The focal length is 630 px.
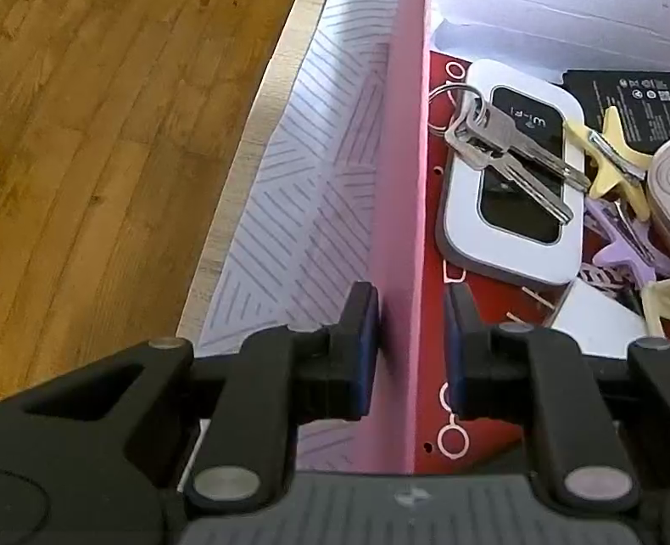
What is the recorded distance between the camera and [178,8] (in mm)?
1235

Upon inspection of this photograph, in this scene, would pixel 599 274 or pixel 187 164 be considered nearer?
pixel 599 274

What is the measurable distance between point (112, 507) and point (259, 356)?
0.039 m

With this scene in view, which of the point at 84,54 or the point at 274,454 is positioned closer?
the point at 274,454

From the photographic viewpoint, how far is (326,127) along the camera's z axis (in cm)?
26.1

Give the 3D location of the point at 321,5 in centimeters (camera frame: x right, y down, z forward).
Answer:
(-0.9, -13.5, 30.3)

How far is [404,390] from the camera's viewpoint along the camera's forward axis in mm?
120

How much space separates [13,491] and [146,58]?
4.113 feet

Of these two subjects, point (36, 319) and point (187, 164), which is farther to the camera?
point (187, 164)

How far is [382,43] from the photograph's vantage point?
28.2 cm

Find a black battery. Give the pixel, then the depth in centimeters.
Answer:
(637,104), 27.2 centimeters

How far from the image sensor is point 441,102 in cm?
25.8

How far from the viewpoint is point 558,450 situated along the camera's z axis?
0.066m

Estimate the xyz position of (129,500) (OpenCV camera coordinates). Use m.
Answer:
(-0.022, 0.024, 0.061)

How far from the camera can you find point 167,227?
3.436 ft

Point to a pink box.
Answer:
[399, 172]

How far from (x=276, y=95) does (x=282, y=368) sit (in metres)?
0.212

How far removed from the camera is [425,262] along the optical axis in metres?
0.230

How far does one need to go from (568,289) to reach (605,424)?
0.164 m
